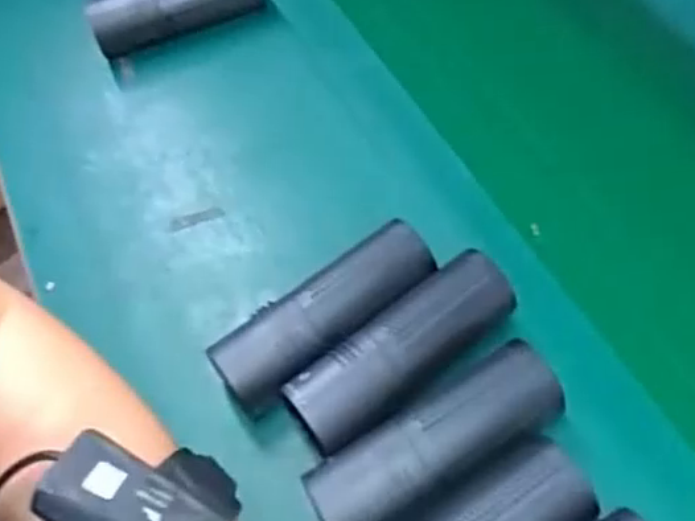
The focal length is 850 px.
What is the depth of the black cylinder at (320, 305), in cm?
58.4
